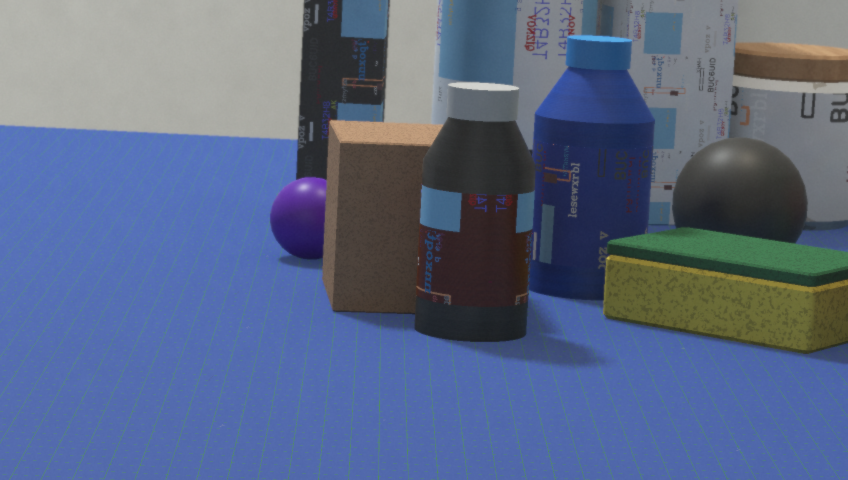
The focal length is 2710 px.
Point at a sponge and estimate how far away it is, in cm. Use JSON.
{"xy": [730, 288], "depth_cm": 115.7}
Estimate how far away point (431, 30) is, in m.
4.68
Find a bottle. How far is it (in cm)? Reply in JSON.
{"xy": [476, 220], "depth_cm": 112.2}
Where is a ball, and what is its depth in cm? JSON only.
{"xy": [300, 217], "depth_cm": 129.3}
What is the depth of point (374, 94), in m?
1.41
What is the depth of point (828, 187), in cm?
148.6
